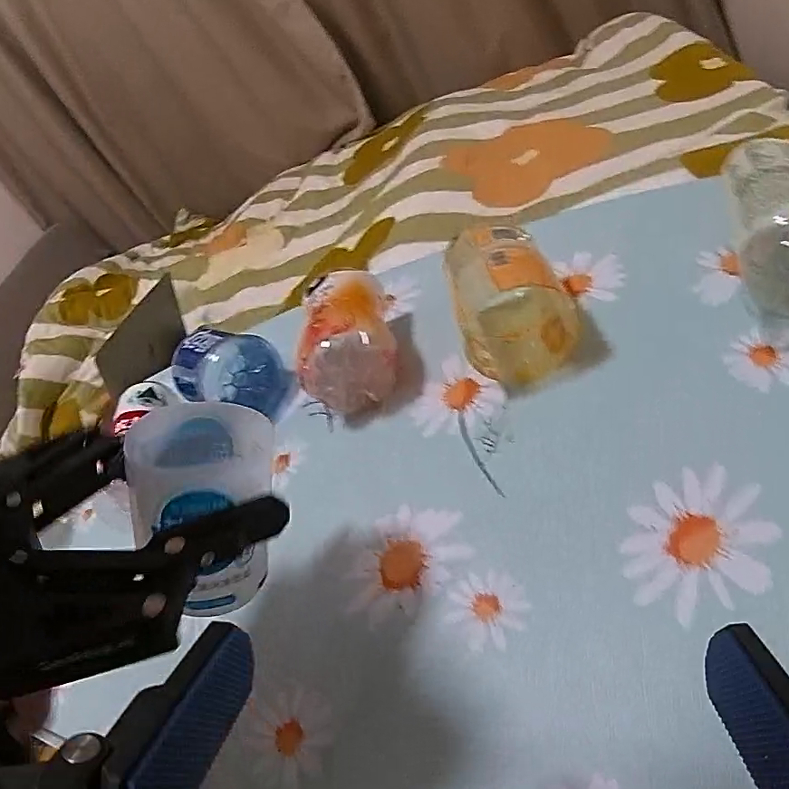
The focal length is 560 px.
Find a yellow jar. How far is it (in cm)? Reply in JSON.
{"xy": [514, 306], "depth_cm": 25.1}
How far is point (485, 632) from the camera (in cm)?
22.2
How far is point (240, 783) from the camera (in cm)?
22.6
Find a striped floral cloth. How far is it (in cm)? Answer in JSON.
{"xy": [474, 157], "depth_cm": 84.5}
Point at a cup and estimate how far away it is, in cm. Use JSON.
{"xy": [200, 505], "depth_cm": 18.8}
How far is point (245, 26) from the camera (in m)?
0.996
